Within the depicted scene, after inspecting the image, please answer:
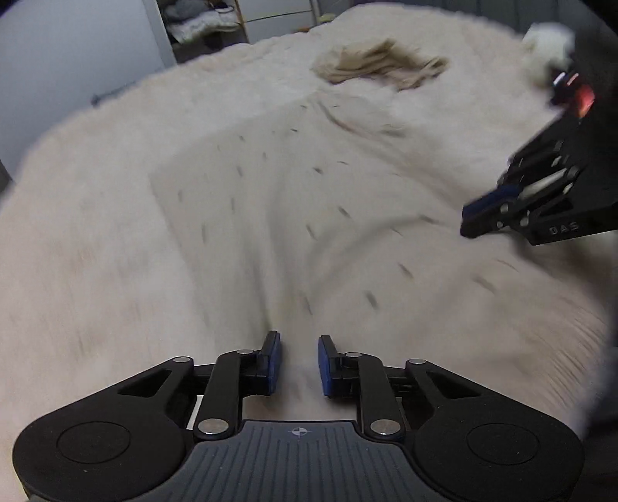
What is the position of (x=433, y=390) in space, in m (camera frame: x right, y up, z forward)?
(0.039, -0.035, 0.075)

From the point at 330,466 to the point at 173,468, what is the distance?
1.26 inches

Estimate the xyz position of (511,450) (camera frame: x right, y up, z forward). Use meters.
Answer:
(0.048, -0.041, 0.044)

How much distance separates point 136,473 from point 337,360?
0.081m

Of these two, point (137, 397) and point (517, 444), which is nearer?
point (517, 444)

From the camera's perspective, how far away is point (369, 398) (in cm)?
7.4

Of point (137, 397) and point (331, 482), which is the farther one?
point (137, 397)

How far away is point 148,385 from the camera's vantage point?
0.263ft

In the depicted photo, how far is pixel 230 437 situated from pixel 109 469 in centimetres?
2.9

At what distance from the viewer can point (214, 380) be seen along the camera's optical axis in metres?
0.081

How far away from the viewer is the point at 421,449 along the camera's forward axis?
51 millimetres

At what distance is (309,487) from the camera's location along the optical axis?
0.143ft

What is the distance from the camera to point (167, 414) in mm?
65

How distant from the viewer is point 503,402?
63 mm

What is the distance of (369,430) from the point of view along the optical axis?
0.060 m

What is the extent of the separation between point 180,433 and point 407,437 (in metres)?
0.054

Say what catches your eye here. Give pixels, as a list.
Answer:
- lit screen [579,96]
- white plush [548,37]
- fluffy cream blanket [96,212]
- crumpled tan garment [379,65]
